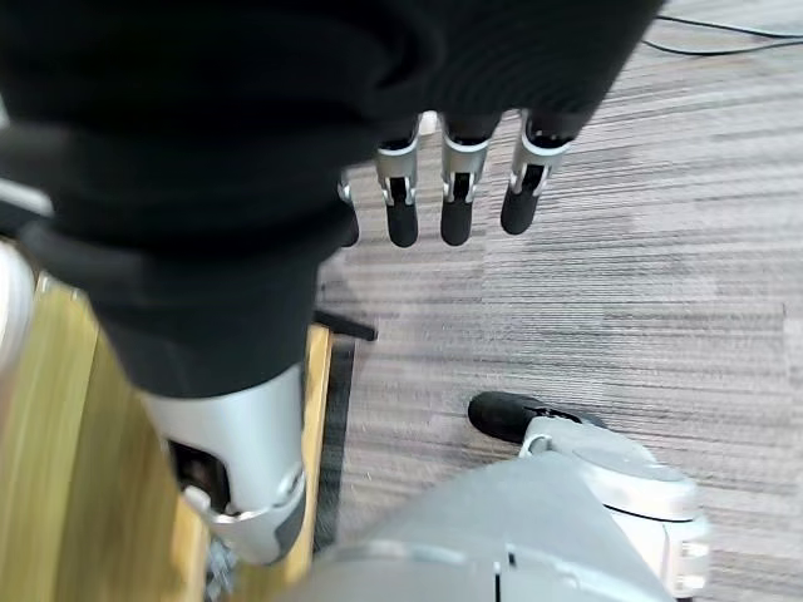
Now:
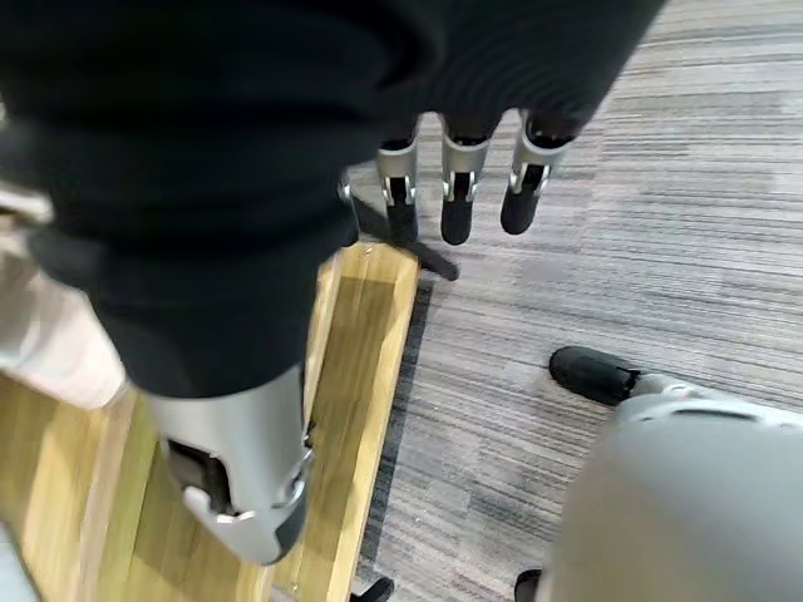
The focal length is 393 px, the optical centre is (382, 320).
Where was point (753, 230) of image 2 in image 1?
[622, 266]
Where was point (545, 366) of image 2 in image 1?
[465, 415]
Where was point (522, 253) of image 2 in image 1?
[432, 309]
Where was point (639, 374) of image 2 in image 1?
[545, 411]
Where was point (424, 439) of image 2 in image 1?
[361, 512]
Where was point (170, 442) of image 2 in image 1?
on the gripper
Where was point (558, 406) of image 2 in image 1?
[483, 453]
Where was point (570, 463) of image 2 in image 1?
hidden
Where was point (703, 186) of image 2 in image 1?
[574, 232]
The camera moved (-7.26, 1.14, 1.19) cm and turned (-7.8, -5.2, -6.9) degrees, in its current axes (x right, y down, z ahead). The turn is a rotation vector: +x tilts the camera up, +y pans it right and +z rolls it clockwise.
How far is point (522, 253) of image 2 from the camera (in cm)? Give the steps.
In image 1: (432, 309)
Lens distortion: small
With the camera's turn undone = (432, 309) rotated by (7.8, 5.2, 6.9) degrees = (474, 263)
Disparity in x = 474 - 522 = -48 px
Pixels from centre = 474 - 382 = 92 px
Depth = (focal length * move right - pixels from centre * move ahead) / disparity = (393 * (-7.26) - 92 * 1.19) / (-48) = (-2853.18 - 109.48) / (-48) = -2962.66 / (-48) = 61.7 cm
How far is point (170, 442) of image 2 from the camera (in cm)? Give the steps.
In image 1: it moves with the camera, so can't triangulate
Estimated depth ≈ 6.3 cm
